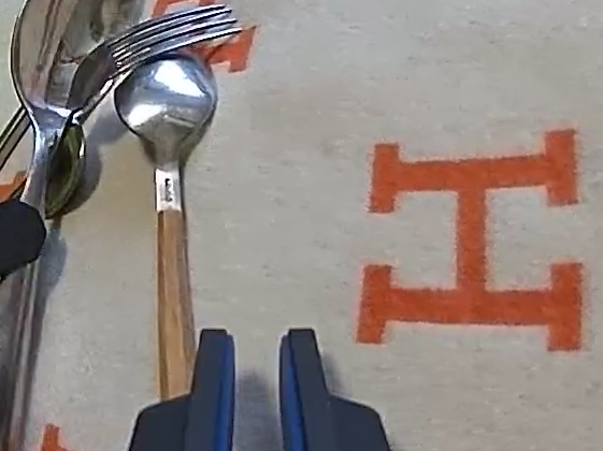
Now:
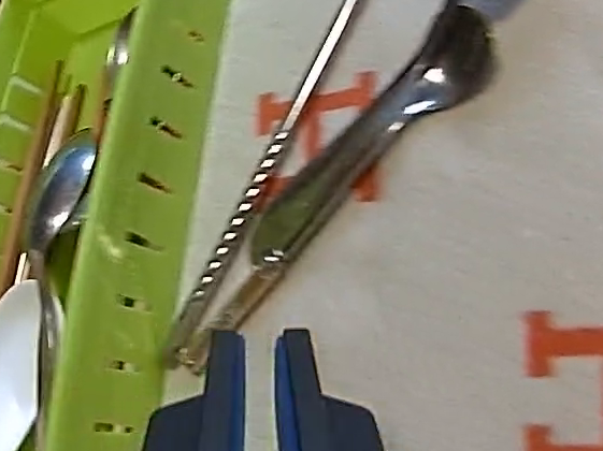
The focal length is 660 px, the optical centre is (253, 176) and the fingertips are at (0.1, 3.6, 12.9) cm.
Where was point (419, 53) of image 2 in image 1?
[44, 165]
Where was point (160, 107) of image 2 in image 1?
out of view
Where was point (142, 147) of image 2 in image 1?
out of view
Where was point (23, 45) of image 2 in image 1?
out of view
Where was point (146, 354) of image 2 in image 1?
out of view
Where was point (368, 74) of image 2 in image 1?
[22, 174]
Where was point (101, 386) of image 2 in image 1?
out of view
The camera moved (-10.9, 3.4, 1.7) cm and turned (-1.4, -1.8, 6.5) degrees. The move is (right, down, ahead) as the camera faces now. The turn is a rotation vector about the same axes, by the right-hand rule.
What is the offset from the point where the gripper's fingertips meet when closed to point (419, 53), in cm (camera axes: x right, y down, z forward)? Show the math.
In image 1: (44, 165)
Lens distortion: small
Without the rotation = (44, 165) rotated by (1.4, 1.8, -6.5) degrees = (66, 171)
Parallax in x = 66 - 419 = -353 px
Pixels from centre = 66 - 253 = -187 px
Depth = (focal length * move right - pixels from centre * move ahead) / parallax = (660 * (-10.9) - (-187) * 1.7) / (-353) = (-7194 - (-317.9)) / (-353) = -6876.1 / (-353) = 19.5 cm
Right of the camera ~ 5.1 cm
Down from the camera ~ -3.8 cm
From the fingertips = (right, down, depth) - fingertips = (5.1, -3.8, 19.5) - (0.1, 3.6, 12.9) = (5.0, -7.4, 6.6) cm
Between the fingers? no
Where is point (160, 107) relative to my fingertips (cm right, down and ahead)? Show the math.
In image 1: out of view, so can't triangulate
Estimated depth ~ 21.9 cm
Right of the camera = (x - centre x) * depth / focal length = (160 - 253) * 21.9 / 660 = -3.1 cm
Down from the camera = (y - centre y) * depth / focal length = (107 - 176) * 21.9 / 660 = -2.3 cm
From the fingertips = (right, down, depth) - fingertips = (-3.1, -2.3, 21.9) - (0.1, 3.6, 12.9) = (-3.2, -5.9, 9.0) cm
Between the fingers? no
